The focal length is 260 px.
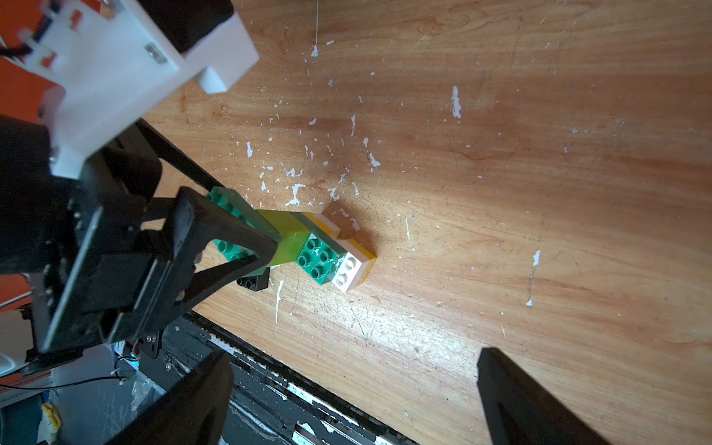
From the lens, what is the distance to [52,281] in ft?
0.367

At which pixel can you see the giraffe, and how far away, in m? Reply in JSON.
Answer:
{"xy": [316, 250], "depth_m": 0.226}

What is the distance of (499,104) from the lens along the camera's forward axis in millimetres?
217

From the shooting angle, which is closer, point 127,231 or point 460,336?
point 127,231

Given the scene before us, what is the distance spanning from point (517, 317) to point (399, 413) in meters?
0.138

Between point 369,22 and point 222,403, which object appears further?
point 369,22

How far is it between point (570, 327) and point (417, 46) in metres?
0.257

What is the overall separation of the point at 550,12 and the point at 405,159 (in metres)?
0.153

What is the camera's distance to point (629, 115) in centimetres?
18.3

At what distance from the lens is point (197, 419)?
7.9 cm

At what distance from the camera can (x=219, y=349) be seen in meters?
0.364

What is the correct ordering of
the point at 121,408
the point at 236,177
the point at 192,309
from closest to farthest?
the point at 236,177, the point at 192,309, the point at 121,408

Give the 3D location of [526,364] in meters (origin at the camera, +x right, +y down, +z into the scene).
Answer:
(0.134, 0.104, 0.209)

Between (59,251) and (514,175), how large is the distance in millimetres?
281

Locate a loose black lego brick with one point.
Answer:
[253, 281]

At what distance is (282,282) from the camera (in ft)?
1.027

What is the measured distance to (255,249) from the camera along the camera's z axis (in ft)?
0.548

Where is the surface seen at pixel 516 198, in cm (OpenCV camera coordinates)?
(13.0, -1.9, 21.2)

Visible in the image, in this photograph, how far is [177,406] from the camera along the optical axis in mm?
71
